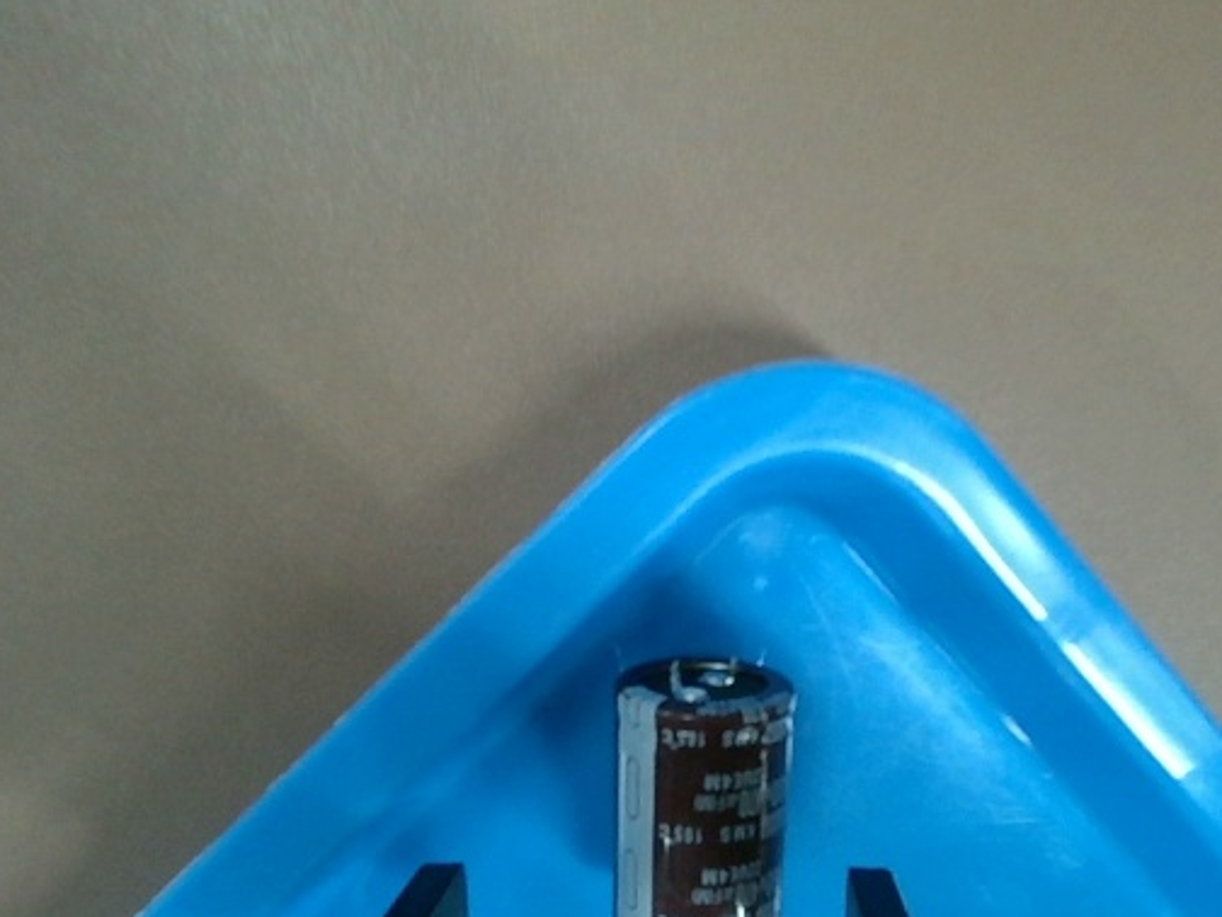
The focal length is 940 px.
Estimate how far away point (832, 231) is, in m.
0.16
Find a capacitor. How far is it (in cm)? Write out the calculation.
Location: (701, 719)
Endpoints: (619, 813), (784, 813)
Span in the image = 784 - 619 = 165 px
Real span ~ 2.7 cm
Distance = focal length * real span / span in the image = 940 * 2.7 / 165 = 15.4 cm
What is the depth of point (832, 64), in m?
0.15
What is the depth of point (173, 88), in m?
0.14
